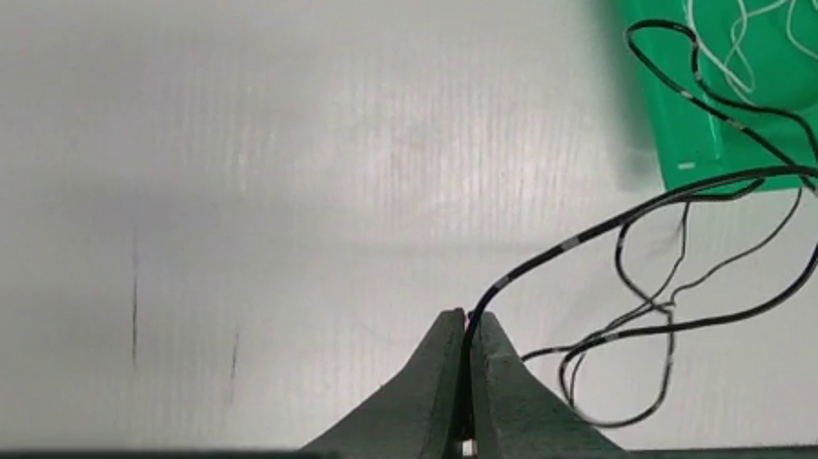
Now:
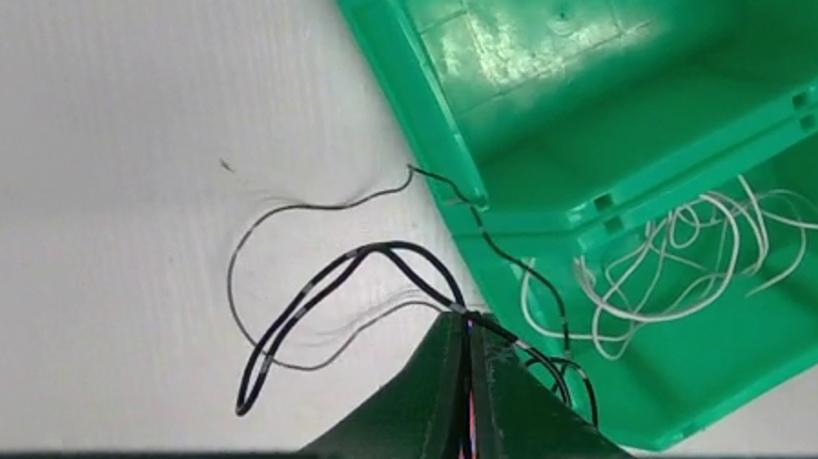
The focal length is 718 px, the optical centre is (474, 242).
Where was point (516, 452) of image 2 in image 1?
on the gripper
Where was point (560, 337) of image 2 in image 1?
[706, 61]
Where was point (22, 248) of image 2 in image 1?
out of view
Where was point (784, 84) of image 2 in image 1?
out of view
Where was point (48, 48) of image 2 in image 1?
out of view
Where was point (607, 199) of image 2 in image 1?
out of view
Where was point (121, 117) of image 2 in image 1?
out of view
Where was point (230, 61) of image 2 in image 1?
out of view
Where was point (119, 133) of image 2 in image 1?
out of view
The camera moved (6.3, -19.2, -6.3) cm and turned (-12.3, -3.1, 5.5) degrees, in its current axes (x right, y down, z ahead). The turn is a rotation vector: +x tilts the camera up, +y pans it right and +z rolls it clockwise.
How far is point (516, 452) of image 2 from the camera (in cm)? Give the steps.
Match in image 1: it moves with the camera, so can't triangulate
Estimated depth ~ 7.7 cm
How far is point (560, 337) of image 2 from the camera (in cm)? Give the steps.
Match in image 1: (706, 61)
Lens distortion: small
Corrected for the turn = (706, 61) rotated by (12.3, 3.1, -5.5) degrees = (744, -147)
Shift in y = -147 - 337 = -484 px
Pixels from centre = -147 - 242 = -389 px
Depth = (focal length * move down - pixels from centre * move ahead) / shift = (718 * (-19.2) - (-389) * (-6.3)) / (-484) = (-13785.6 - 2450.7) / (-484) = -16236.3 / (-484) = 33.5 cm
